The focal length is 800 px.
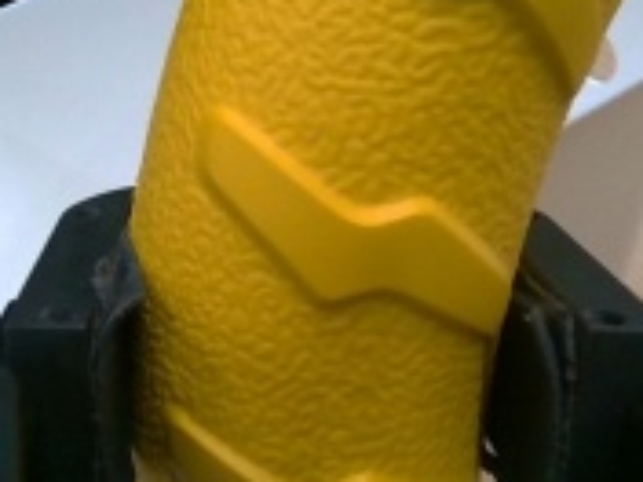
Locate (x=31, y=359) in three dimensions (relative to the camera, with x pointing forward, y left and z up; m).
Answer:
(0.068, 0.026, -0.011)

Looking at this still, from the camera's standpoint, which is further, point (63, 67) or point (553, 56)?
point (63, 67)

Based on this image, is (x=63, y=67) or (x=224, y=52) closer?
(x=224, y=52)

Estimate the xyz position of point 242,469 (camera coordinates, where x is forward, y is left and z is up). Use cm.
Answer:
(7.6, 0.8, -2.2)

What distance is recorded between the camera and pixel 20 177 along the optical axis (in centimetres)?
35.0

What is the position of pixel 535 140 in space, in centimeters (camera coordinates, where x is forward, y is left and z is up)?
(7.2, -1.8, 0.9)

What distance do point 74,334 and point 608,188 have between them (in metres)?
0.249

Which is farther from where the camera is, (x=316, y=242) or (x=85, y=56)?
(x=85, y=56)

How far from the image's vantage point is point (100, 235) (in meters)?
0.087

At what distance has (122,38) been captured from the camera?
0.342 meters

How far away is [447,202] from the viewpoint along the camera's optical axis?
7.0cm

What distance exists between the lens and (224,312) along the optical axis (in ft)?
0.239

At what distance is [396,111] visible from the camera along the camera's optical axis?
2.60 inches

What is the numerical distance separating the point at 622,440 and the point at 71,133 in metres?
0.321

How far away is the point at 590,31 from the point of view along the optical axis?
69mm

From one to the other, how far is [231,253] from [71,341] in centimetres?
1.6

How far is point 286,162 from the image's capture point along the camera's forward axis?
0.067 metres

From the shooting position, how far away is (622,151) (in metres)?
0.271

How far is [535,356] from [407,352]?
13 millimetres
